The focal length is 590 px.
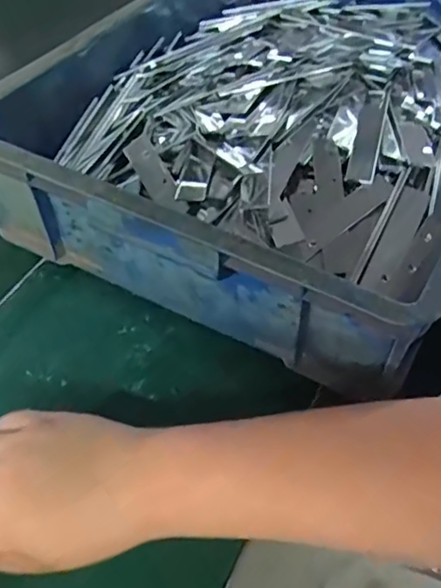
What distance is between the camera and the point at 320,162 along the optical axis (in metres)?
0.559

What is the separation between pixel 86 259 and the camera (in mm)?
545

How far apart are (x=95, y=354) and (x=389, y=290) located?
252 mm

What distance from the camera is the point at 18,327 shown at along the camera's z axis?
1.699 feet

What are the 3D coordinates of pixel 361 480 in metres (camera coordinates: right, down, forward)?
(0.079, 0.104, 0.321)

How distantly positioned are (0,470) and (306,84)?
0.482 m

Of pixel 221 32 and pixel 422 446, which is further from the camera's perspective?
pixel 221 32

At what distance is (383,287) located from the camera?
470 millimetres

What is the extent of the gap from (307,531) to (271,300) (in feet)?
0.572

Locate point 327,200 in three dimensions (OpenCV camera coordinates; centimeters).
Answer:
(9.8, -8.6, 53.6)

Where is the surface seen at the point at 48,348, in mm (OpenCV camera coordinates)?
(-141, 45, 512)

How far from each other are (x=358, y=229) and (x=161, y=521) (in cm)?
30.6

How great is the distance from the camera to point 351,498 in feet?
1.064

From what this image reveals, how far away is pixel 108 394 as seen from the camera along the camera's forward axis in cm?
50.8

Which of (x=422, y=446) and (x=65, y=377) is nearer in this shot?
(x=422, y=446)

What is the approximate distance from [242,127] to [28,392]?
0.303 metres

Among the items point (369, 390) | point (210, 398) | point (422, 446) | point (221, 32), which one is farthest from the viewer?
point (221, 32)

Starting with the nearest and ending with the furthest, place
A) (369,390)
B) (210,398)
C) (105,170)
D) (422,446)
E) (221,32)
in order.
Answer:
(422,446) → (369,390) → (210,398) → (105,170) → (221,32)

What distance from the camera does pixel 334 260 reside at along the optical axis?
515mm

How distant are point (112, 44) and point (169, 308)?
0.930 feet

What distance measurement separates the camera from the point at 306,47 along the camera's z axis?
25.06 inches

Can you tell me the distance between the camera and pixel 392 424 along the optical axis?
0.316m

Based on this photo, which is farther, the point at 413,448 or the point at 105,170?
the point at 105,170
